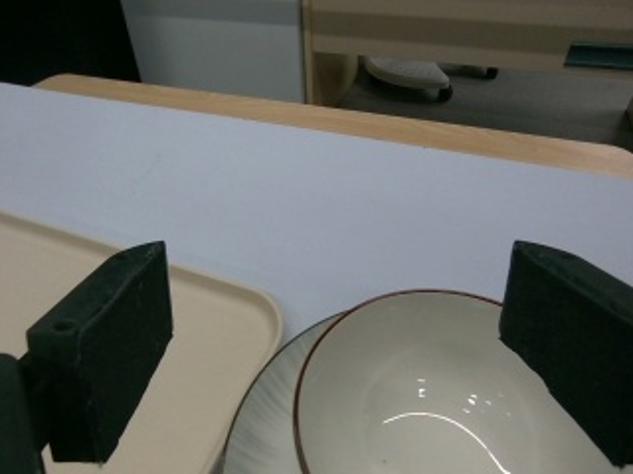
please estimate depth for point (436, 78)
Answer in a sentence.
I'd say 1.80 metres.
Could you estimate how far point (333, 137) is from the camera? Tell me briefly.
Maybe 0.44 metres.
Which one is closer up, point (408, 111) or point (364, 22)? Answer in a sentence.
Point (364, 22) is closer.
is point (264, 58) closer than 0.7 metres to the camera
no
